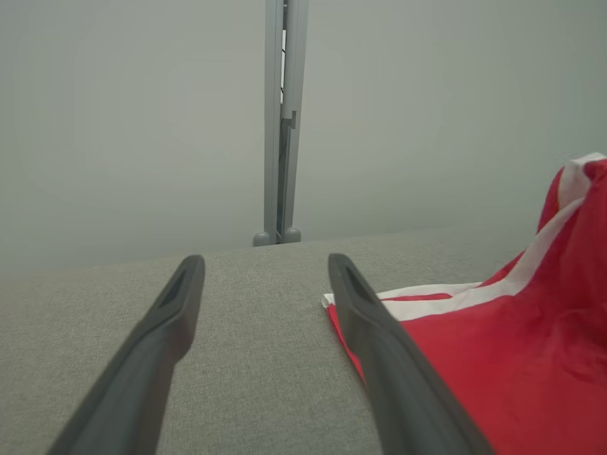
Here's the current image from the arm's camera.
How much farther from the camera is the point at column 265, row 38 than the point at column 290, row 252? 137 mm.
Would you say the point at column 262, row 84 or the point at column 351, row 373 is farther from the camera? The point at column 262, row 84.
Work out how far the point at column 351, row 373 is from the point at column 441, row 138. 676 mm.
